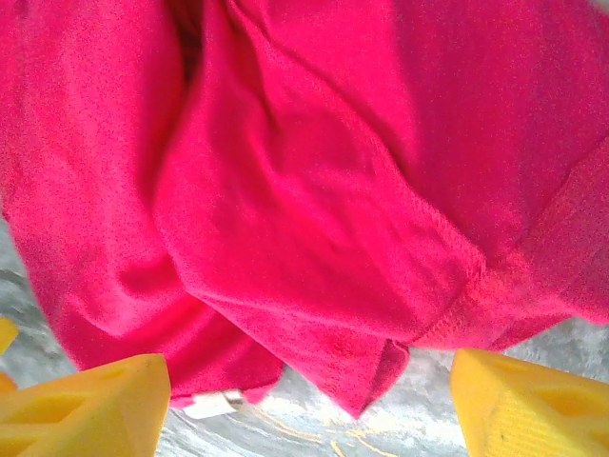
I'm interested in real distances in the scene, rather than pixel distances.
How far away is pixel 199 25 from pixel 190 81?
0.079 ft

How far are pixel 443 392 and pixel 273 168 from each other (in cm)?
13.3

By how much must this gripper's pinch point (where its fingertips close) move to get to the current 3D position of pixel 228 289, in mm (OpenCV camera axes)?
(-32, -11, 56)

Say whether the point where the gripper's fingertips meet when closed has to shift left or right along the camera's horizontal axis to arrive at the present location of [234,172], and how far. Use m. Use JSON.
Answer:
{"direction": "left", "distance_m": 0.029}

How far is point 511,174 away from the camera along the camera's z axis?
13.0cm

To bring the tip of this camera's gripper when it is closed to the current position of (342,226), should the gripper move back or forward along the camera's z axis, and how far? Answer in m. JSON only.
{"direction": "forward", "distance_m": 0.051}

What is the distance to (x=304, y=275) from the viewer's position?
0.485 ft

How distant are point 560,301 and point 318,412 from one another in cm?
13.3

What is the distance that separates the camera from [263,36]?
13.9cm

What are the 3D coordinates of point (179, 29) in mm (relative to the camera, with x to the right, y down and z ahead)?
(-52, -83, 153)

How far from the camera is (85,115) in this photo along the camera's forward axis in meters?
0.152

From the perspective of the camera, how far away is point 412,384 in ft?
0.599

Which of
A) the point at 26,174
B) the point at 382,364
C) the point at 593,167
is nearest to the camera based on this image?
the point at 593,167

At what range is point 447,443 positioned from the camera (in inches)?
7.01

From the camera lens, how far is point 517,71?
0.131 m

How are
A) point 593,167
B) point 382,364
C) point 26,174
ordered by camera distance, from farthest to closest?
1. point 26,174
2. point 382,364
3. point 593,167

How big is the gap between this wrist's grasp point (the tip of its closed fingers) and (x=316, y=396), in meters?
0.122

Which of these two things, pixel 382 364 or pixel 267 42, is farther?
pixel 382 364

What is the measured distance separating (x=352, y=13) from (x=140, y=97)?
85 millimetres

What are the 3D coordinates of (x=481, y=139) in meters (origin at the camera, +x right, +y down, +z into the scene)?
(0.063, -0.032, 0.132)

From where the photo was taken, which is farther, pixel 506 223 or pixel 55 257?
pixel 55 257

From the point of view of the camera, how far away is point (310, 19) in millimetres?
134

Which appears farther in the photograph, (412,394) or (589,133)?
(412,394)

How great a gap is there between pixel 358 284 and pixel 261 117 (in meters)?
0.076

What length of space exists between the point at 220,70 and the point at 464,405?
0.446 ft

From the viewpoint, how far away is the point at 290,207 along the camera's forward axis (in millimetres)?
149

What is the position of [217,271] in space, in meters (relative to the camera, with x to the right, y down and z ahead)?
(-0.035, 0.017, 0.148)
